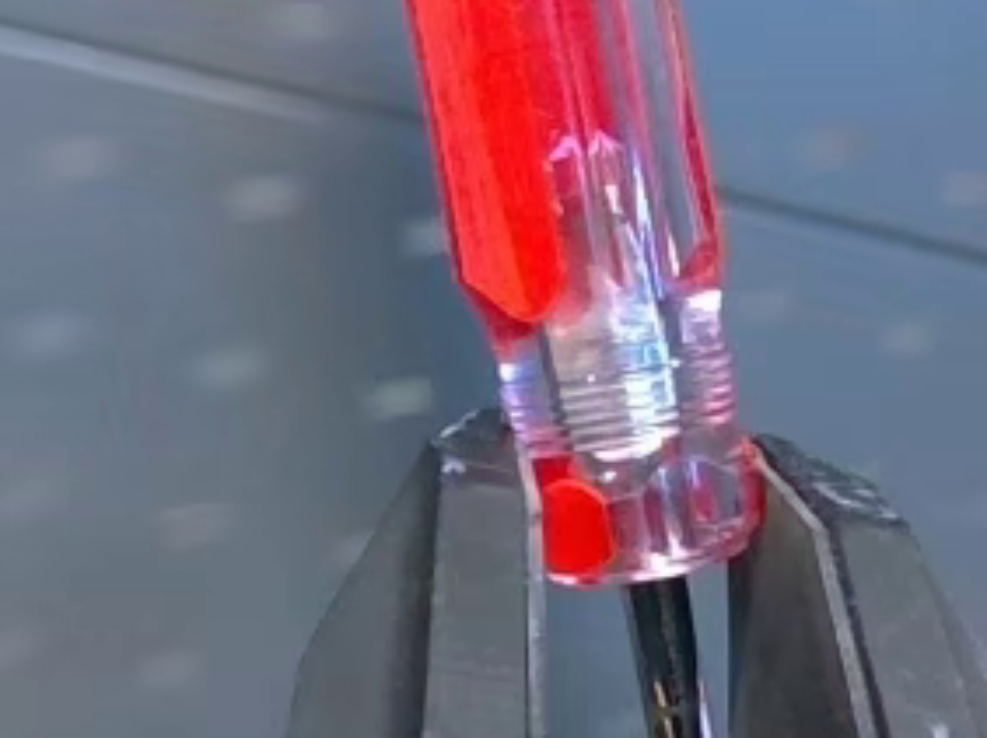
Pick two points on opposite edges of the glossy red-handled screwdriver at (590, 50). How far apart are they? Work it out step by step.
Physical size ≈ 2.2 cm
Edges: (421, 83), (685, 33)
Size in pixels = √((685 - 421)² + (83 - 33)²) = 269 px
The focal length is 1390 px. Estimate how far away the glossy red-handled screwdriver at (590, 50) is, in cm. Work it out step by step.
Depth = focal length · physical size / size in pixels = 1390 · 2.2 / 269 = 11.4 cm
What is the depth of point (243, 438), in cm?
19.9
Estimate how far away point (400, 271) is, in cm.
19.5
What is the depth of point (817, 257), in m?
0.206
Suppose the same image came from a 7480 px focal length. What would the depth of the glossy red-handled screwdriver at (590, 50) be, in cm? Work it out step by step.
Depth = focal length · physical size / size in pixels = 7480 · 2.2 / 269 = 61.2 cm
